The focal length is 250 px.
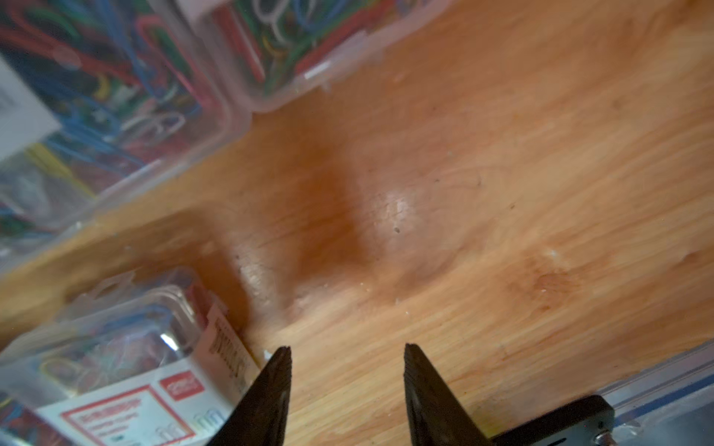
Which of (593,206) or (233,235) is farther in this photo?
(593,206)

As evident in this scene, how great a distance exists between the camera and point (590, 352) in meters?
0.15

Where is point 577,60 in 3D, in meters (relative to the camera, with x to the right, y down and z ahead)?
(0.076, -0.049, 0.083)

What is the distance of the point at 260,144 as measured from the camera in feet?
0.25

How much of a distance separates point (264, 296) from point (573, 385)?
207 mm

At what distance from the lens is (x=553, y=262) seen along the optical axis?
11.6 centimetres

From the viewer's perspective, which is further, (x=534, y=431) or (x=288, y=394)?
(x=534, y=431)

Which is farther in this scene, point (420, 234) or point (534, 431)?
point (534, 431)

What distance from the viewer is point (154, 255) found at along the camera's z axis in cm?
8.6

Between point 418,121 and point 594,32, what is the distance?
0.204ft

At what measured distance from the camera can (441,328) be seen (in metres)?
0.12

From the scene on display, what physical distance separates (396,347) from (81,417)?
115mm

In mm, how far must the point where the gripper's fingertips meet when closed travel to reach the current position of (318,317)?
21

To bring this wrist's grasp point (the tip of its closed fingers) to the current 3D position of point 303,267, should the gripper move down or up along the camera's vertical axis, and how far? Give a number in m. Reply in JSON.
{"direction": "up", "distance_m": 0.033}

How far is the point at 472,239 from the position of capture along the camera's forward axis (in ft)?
0.34

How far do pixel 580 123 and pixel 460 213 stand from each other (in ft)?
0.17

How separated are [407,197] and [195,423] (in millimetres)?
104

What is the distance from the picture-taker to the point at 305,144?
3.14 inches

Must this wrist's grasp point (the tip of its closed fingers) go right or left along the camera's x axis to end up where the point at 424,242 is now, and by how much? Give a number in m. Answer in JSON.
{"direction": "right", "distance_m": 0.030}

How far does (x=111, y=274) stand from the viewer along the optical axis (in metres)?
0.09

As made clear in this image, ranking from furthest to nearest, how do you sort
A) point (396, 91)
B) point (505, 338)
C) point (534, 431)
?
point (534, 431) → point (505, 338) → point (396, 91)

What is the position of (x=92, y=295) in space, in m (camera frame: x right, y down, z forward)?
(-0.087, 0.025, 0.084)

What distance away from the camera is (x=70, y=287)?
86 mm

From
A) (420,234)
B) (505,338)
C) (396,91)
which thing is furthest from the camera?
(505,338)

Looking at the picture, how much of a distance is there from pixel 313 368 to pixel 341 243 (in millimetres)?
64

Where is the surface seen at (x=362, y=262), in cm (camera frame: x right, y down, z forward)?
(0.5, 1.7, 10.0)

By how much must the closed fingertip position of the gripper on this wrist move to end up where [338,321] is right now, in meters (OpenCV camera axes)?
(-0.005, -0.008, 0.014)
